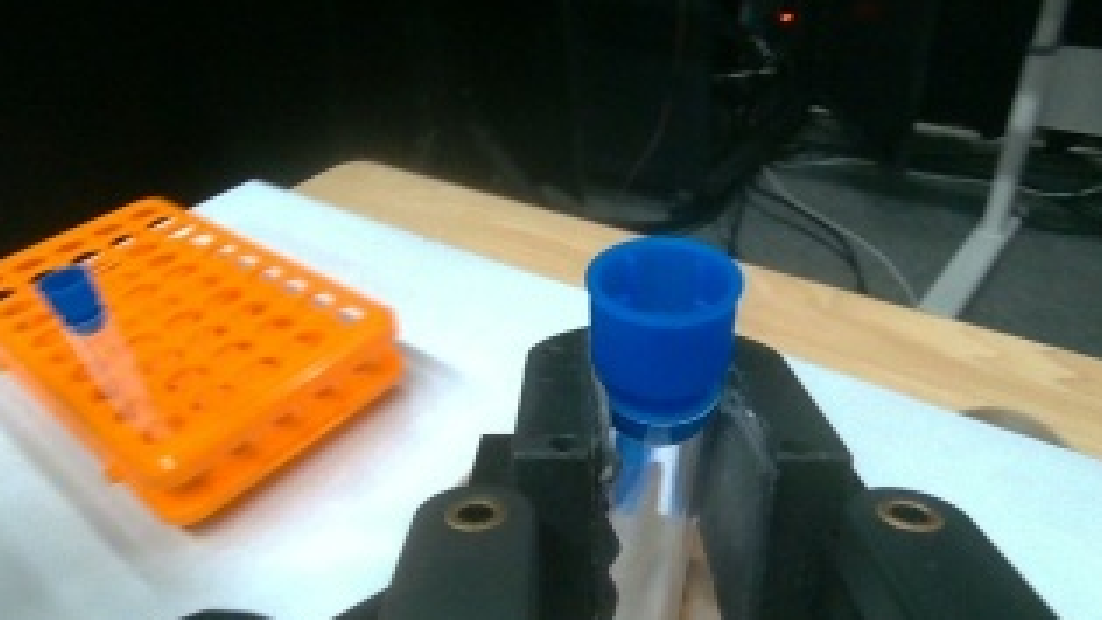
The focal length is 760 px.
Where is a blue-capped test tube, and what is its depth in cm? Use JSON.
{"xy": [64, 288], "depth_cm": 24.5}
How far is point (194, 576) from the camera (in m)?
0.298
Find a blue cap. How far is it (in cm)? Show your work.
Pixel: (662, 281)
Endpoints: (662, 239), (662, 425)
Span in pixels = 425 - 239 = 186 px
Real span: about 1.8 cm
Depth = focal length * real span / span in pixels = 760 * 1.8 / 186 = 7.4 cm
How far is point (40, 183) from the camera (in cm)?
102.9
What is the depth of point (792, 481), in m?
0.074
